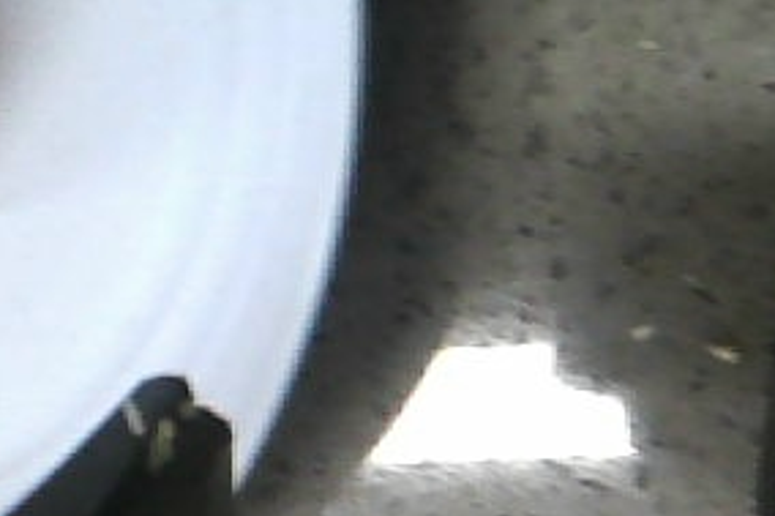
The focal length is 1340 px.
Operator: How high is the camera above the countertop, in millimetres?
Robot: 185 mm
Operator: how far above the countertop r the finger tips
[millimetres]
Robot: 73 mm
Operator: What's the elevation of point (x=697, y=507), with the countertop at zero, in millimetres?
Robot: 0 mm
